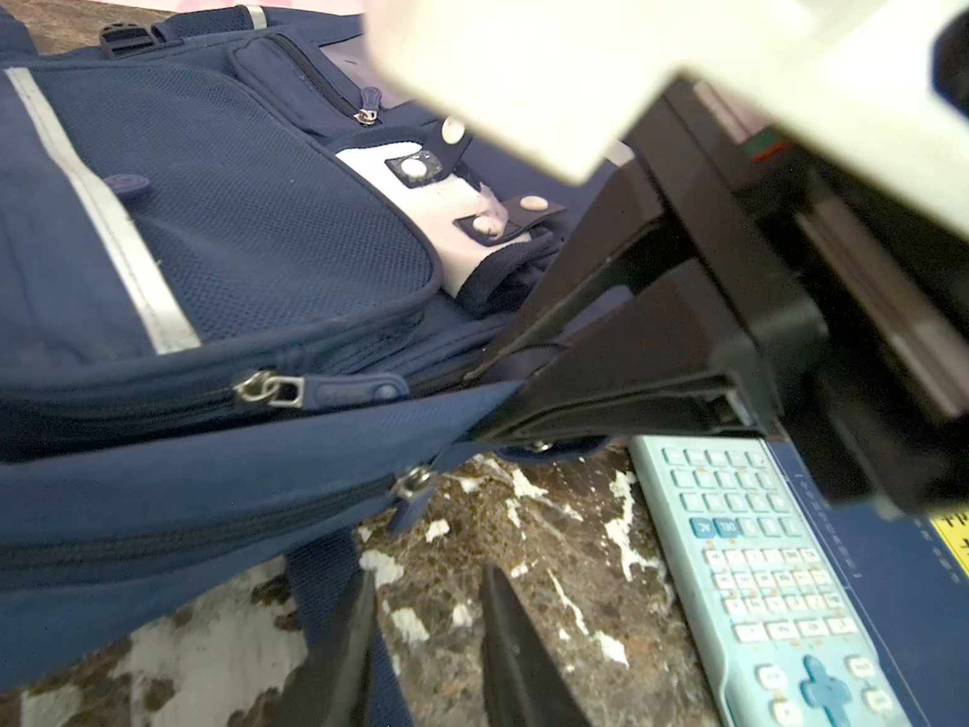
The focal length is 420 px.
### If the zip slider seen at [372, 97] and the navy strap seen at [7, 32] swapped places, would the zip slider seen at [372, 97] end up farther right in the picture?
No

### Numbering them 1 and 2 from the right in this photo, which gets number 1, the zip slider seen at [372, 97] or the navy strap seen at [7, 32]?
The zip slider

